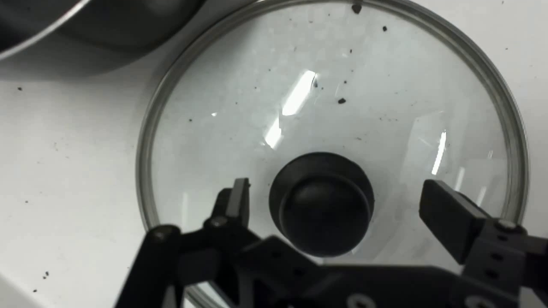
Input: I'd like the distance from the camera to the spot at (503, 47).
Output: ~0.191 metres.
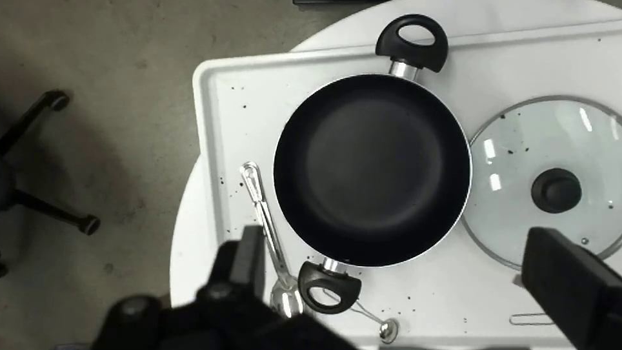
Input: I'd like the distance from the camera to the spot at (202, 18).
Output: ~1.512 metres.
